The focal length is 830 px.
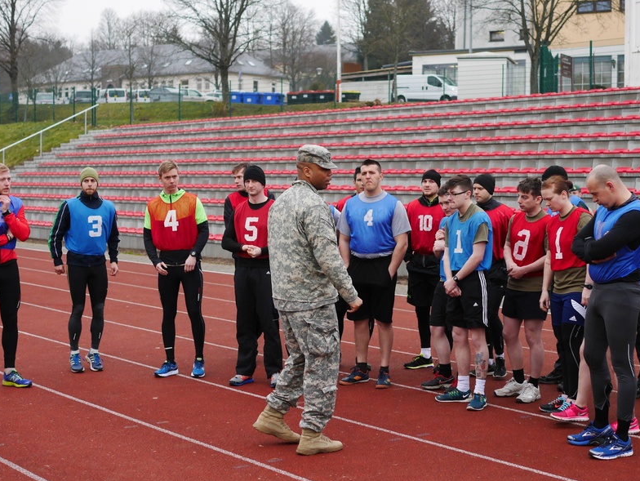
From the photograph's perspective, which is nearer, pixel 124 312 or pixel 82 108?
pixel 124 312

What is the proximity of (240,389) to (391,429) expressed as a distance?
5.97 feet

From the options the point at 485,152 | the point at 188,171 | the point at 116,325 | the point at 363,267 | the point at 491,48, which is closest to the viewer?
the point at 363,267

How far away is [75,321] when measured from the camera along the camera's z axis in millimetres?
8145

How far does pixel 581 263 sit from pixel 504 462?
172 cm

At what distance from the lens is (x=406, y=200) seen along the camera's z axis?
17.2 metres

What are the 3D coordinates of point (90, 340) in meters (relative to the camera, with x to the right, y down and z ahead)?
(-2.69, 1.17, 9.79)

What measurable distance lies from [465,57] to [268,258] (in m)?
22.3

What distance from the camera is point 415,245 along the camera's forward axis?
26.5 ft

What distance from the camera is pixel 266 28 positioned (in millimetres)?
41859

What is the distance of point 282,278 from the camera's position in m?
5.55

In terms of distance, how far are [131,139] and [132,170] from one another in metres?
4.06

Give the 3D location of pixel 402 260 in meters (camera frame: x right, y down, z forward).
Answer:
(0.74, 0.18, 7.44)

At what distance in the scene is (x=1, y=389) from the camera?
7420mm

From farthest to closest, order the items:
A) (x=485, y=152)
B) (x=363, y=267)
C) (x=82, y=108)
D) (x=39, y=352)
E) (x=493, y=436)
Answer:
(x=82, y=108) → (x=485, y=152) → (x=39, y=352) → (x=363, y=267) → (x=493, y=436)

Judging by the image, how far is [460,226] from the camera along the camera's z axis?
6783 millimetres

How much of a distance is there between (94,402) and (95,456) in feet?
4.89

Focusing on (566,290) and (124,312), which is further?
(124,312)

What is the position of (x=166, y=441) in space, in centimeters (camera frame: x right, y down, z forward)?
(-107, 141, 586)

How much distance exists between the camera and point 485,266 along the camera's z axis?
6.74m

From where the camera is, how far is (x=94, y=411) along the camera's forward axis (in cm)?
667

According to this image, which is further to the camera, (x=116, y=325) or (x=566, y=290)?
(x=116, y=325)

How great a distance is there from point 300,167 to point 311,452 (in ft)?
6.25
